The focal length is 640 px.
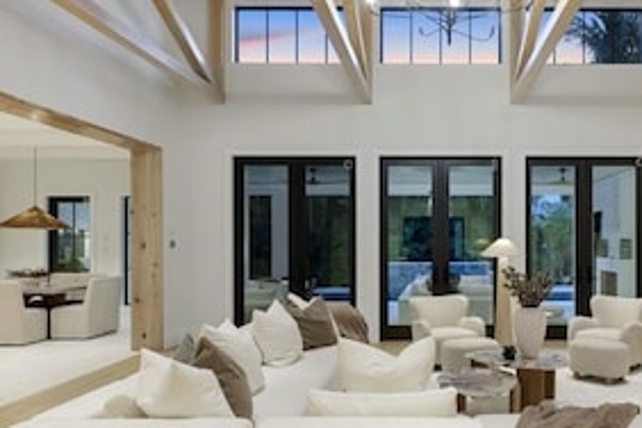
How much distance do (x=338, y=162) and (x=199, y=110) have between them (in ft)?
6.21

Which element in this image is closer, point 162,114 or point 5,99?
point 5,99

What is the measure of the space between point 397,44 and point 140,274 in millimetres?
4307

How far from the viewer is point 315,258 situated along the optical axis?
8.54 meters

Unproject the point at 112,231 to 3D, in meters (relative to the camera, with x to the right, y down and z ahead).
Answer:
(-3.70, 0.35, 12.82)

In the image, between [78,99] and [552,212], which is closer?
[78,99]

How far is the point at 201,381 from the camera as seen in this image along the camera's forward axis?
114 inches

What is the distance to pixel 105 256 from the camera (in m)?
12.8

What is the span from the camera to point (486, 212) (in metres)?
8.18

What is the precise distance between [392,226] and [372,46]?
233 centimetres

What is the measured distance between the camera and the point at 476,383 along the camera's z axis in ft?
12.9

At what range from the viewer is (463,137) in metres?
8.20

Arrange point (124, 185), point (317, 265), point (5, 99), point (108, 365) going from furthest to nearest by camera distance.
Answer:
1. point (124, 185)
2. point (317, 265)
3. point (108, 365)
4. point (5, 99)

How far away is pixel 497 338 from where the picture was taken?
308 inches

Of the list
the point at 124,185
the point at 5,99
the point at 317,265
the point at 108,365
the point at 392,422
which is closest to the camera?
the point at 392,422

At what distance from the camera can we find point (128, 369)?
6873 millimetres

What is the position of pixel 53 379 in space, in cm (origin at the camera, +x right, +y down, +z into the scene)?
(-246, 159, 663)

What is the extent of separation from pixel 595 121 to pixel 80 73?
5.87m

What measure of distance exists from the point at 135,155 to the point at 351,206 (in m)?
2.68

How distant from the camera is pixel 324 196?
858 cm

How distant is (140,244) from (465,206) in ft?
13.3

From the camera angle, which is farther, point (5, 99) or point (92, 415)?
point (5, 99)

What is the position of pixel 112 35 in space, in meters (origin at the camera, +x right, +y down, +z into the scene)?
(-1.64, -1.46, 5.78)
